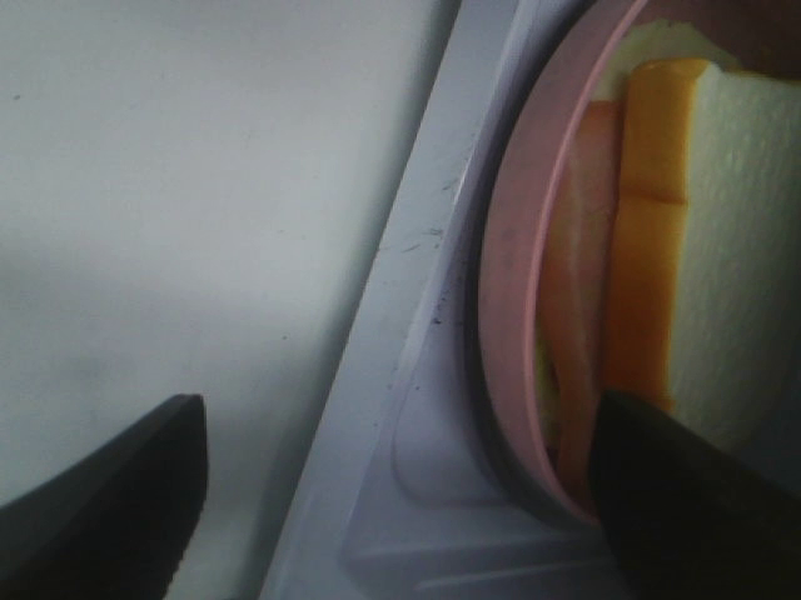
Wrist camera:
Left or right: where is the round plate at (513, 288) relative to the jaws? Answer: Right
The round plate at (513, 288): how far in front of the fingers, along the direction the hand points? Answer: 5.8 centimeters
